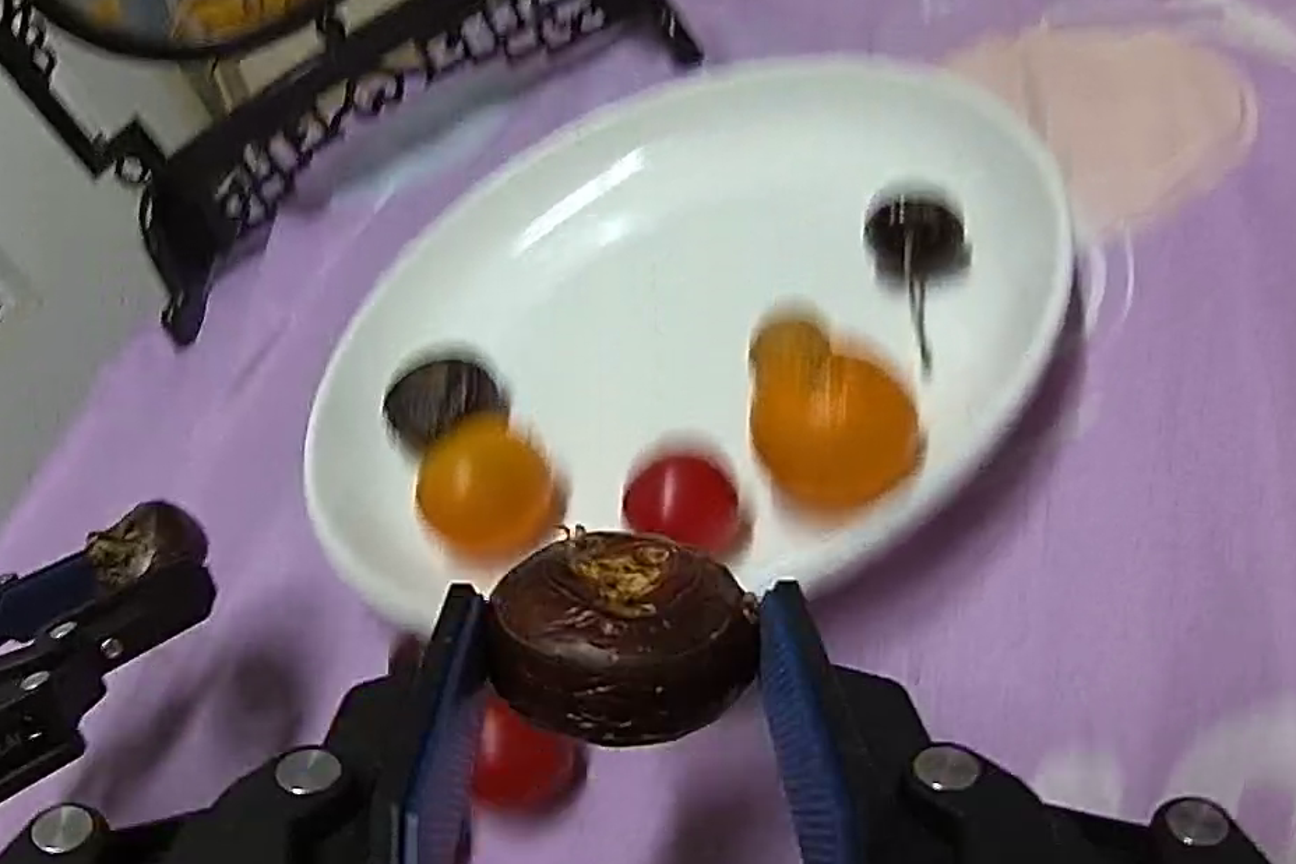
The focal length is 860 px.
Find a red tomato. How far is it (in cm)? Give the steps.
Location: (678, 496)
Opposite edges: (630, 481), (742, 513)
Apparent span = √((742 − 630)² + (513 − 481)²) = 116 px
Physical span ≈ 2.8 cm
Depth = focal length × physical span / apparent span = 860 × 2.8 / 116 = 20.8 cm
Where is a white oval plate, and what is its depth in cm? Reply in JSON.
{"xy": [615, 270], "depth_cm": 33.0}
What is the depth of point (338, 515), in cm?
25.2
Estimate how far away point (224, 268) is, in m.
0.586
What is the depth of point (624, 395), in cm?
27.7
